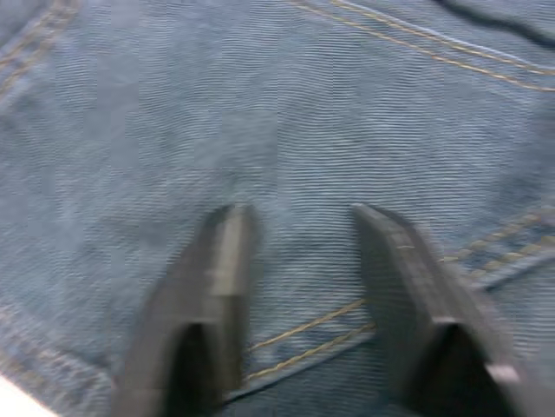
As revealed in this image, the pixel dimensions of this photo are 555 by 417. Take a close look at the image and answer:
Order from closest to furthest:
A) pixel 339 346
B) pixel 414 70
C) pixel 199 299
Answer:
pixel 199 299 → pixel 339 346 → pixel 414 70

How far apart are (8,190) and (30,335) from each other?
0.153ft

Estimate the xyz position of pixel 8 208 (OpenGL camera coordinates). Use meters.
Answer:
(-0.083, 0.000, -0.103)

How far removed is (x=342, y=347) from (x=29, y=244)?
0.09 meters

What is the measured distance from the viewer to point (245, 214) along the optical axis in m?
0.09

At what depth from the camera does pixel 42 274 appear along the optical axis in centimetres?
9.4

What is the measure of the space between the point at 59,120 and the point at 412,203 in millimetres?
115

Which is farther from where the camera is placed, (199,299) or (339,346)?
(339,346)

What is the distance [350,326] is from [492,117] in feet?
0.26

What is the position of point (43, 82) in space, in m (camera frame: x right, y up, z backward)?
(-0.083, 0.044, -0.119)

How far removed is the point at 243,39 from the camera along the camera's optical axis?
119mm

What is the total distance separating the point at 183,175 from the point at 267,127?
3.1cm

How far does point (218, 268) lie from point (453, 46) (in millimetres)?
106

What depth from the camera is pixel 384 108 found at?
111 mm

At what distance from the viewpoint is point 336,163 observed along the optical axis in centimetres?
10.4

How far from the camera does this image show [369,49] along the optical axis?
0.12 m

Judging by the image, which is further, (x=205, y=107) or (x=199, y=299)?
(x=205, y=107)

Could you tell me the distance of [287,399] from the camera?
0.08 m

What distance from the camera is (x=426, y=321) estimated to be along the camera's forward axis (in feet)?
0.19

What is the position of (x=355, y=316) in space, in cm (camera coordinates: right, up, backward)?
(2.0, -2.8, -8.7)

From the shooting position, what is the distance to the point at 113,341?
0.279ft

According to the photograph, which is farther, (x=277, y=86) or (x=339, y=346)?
(x=277, y=86)

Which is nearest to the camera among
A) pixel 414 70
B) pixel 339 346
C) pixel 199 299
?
pixel 199 299
